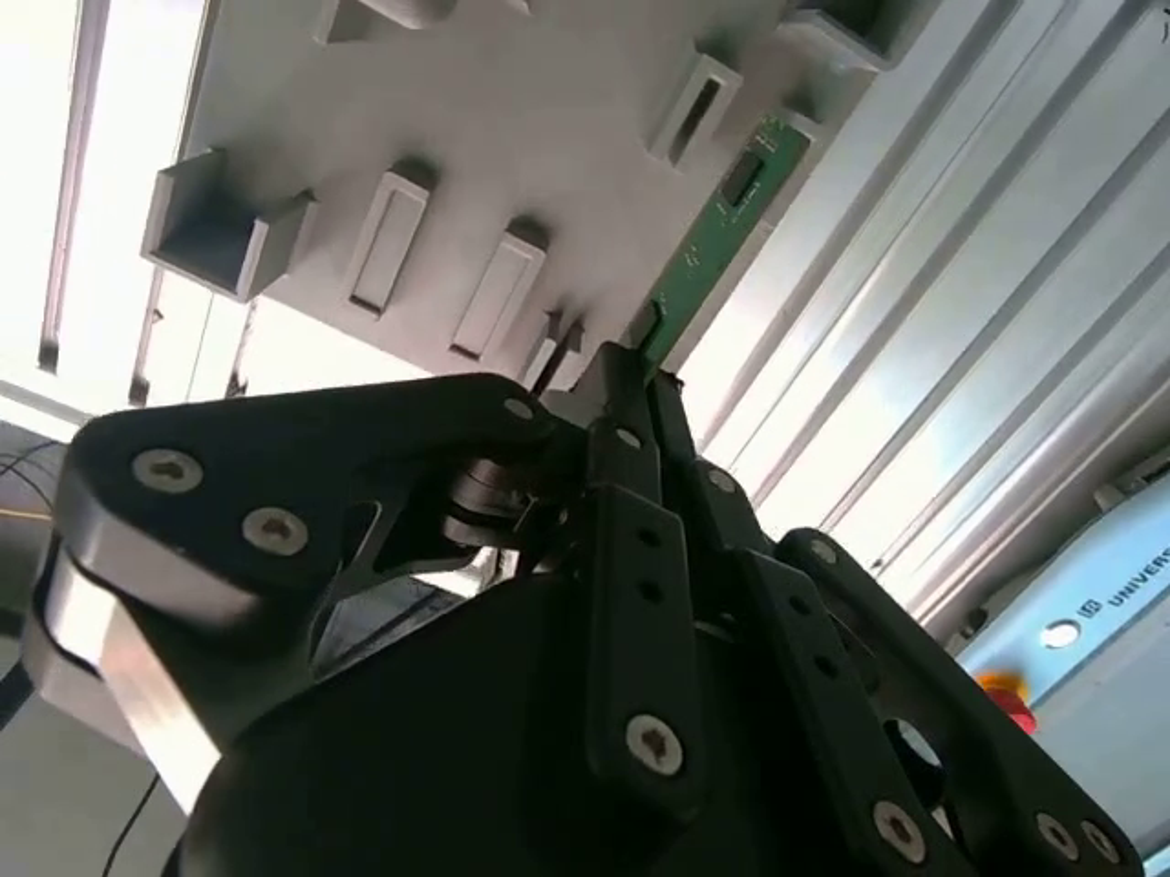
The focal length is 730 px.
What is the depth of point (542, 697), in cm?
7.4
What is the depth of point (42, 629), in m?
0.081
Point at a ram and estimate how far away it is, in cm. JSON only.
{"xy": [715, 238], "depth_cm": 15.8}
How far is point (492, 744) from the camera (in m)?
0.067
